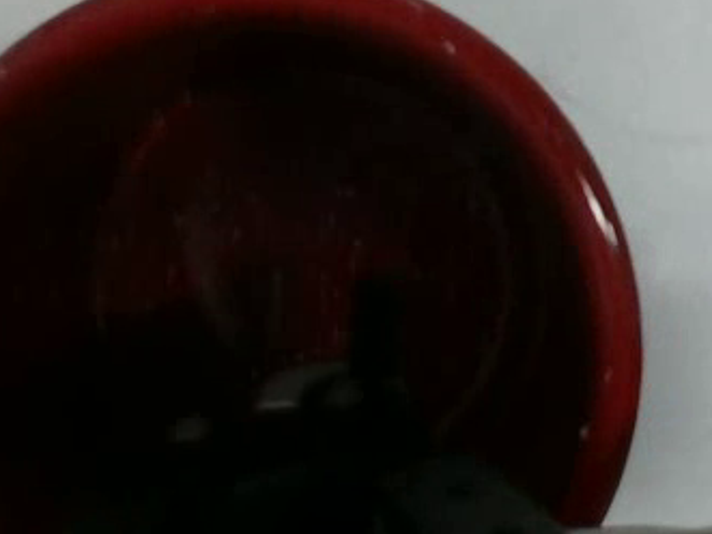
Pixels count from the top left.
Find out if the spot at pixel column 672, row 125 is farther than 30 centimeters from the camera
No
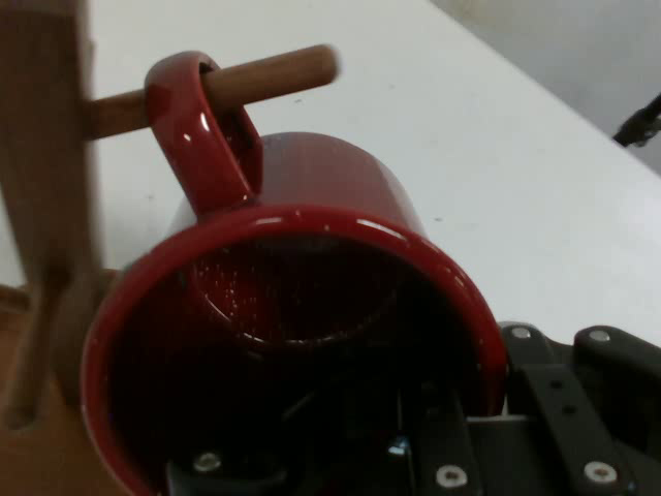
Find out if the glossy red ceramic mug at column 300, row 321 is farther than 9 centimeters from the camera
Yes
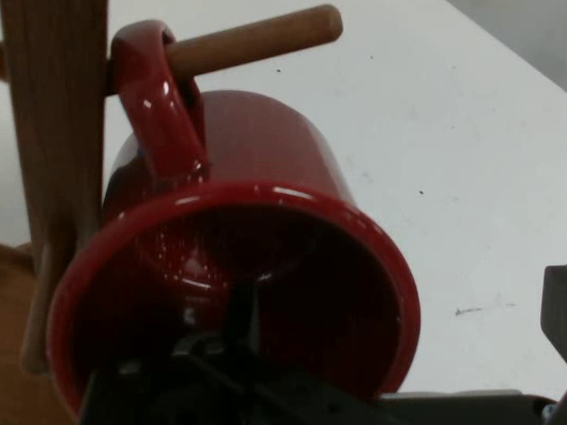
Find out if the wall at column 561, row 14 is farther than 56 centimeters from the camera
Yes
